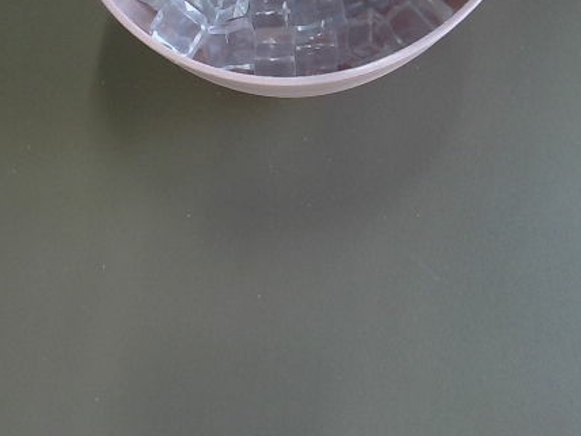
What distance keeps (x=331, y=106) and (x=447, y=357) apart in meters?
0.144

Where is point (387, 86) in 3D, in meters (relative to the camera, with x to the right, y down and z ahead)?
(0.053, -0.072, 0.346)

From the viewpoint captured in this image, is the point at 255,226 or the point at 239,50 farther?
the point at 255,226

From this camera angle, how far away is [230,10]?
29.5cm

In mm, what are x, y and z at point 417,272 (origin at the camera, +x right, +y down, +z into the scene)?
(65, 28, 332)

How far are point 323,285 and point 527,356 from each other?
0.105 metres

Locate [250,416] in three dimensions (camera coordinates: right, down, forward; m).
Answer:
(-0.021, 0.102, 0.325)

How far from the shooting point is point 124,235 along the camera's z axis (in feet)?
1.116

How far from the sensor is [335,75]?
250mm

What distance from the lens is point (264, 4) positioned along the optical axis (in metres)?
0.295

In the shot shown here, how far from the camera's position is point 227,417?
1.069 feet

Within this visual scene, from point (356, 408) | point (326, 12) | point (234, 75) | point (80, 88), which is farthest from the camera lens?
point (80, 88)

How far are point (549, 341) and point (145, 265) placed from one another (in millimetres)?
209

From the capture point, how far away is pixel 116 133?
34.8 cm

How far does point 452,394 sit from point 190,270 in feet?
0.482

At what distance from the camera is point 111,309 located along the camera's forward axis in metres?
0.335

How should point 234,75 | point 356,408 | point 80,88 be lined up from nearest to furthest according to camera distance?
point 234,75 < point 356,408 < point 80,88

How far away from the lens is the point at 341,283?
0.333 m

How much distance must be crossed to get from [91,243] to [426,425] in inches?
7.82

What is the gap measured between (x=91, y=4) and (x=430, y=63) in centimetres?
19.8

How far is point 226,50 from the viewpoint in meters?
0.296
